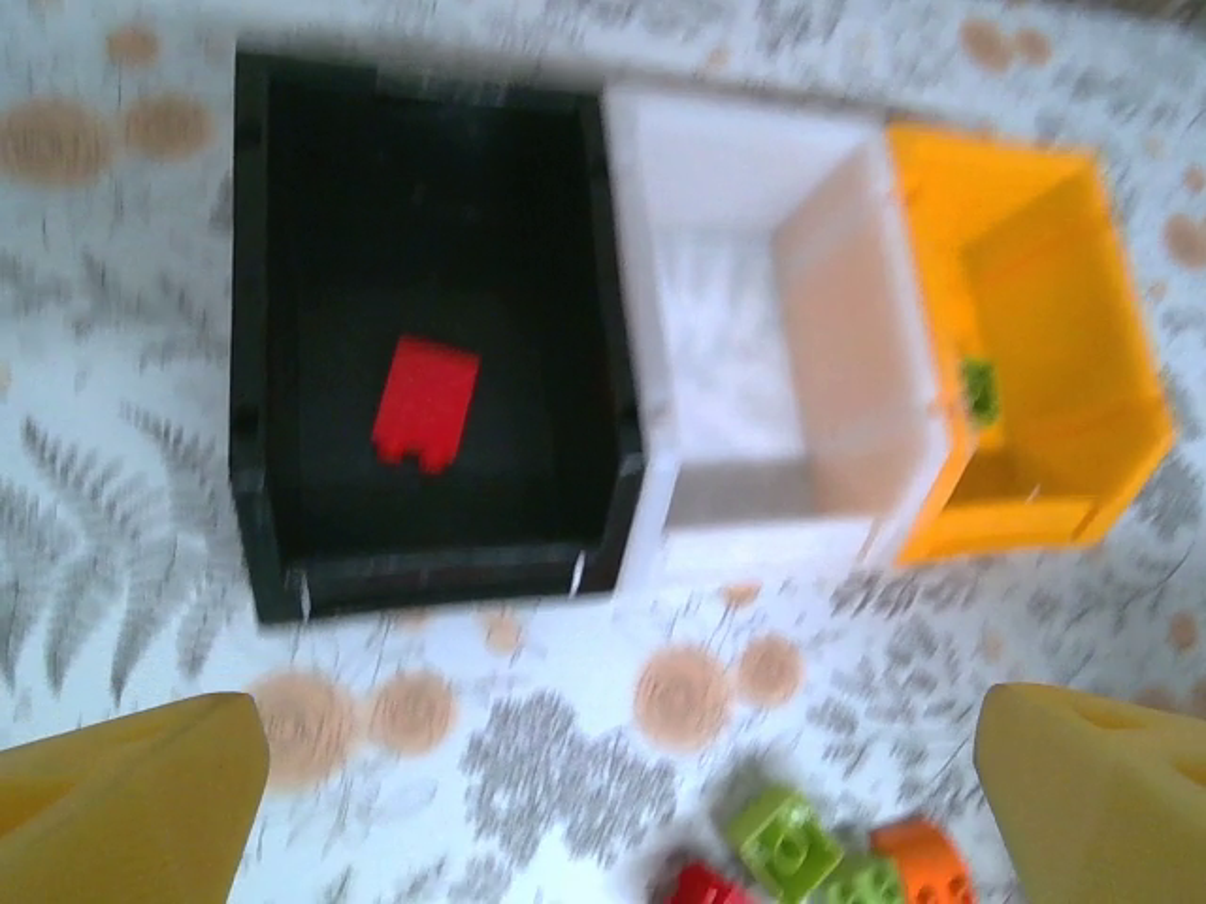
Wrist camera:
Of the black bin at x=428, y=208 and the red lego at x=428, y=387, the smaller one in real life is the red lego.
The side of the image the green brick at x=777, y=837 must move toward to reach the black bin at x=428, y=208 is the left.
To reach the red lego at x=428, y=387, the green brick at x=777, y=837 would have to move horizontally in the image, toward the left.
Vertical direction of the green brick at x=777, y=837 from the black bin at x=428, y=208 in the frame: down
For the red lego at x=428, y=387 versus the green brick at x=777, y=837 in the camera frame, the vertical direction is up.
